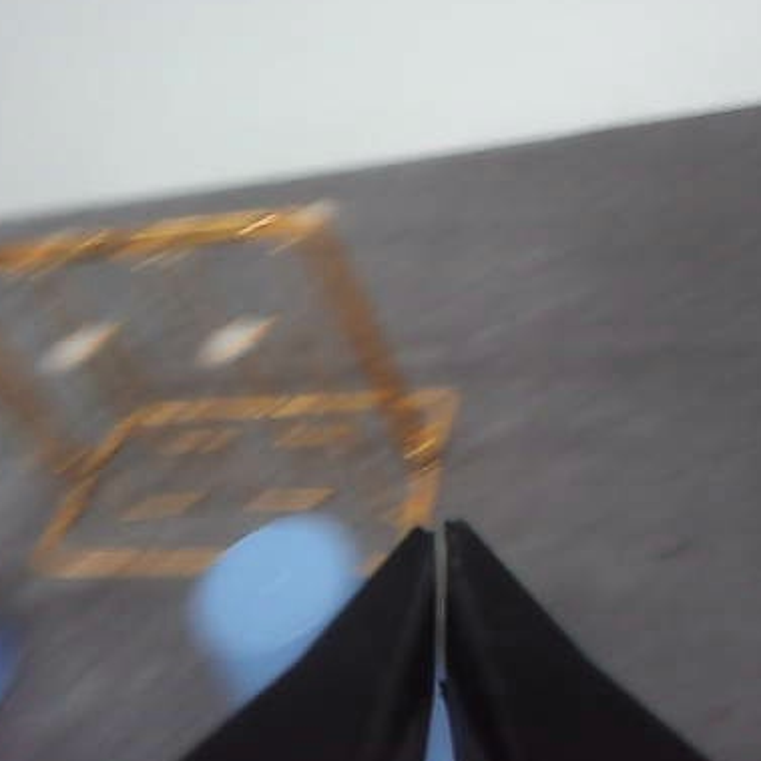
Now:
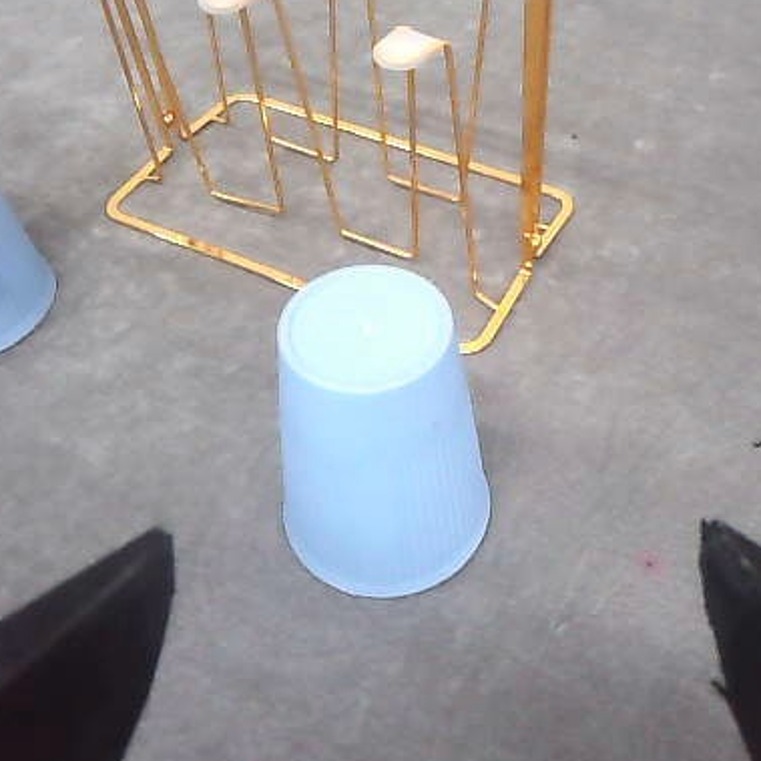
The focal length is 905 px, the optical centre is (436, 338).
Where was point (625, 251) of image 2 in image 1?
[504, 427]
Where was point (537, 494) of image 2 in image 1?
hidden
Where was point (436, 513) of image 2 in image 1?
hidden
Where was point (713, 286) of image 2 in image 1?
[587, 429]
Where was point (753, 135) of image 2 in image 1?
[578, 291]
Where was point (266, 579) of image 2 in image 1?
out of view
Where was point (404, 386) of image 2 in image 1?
[322, 622]
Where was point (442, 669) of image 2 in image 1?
out of view
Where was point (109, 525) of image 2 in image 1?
out of view
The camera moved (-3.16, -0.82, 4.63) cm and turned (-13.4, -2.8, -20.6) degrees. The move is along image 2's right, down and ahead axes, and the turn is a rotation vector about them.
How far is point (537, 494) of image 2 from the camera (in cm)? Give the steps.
Match in image 1: hidden, so can't triangulate
Estimated depth ≈ 36.9 cm
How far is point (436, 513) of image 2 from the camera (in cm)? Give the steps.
Match in image 1: hidden, so can't triangulate
Estimated depth ≈ 31.8 cm
